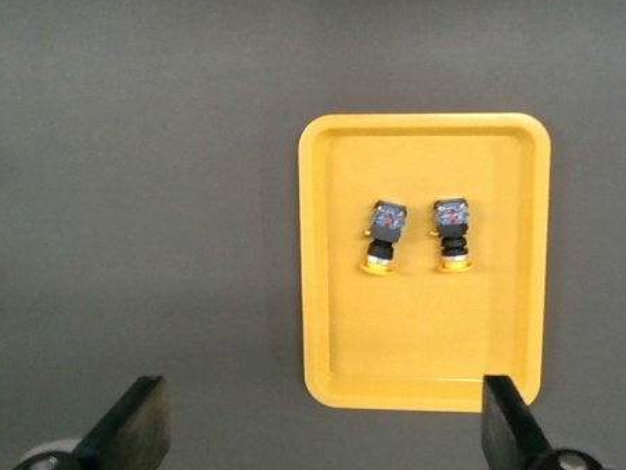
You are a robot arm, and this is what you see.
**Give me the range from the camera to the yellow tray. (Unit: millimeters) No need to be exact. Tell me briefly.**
That's 628 mm.

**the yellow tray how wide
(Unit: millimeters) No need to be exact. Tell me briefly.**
That'd be about 265 mm.

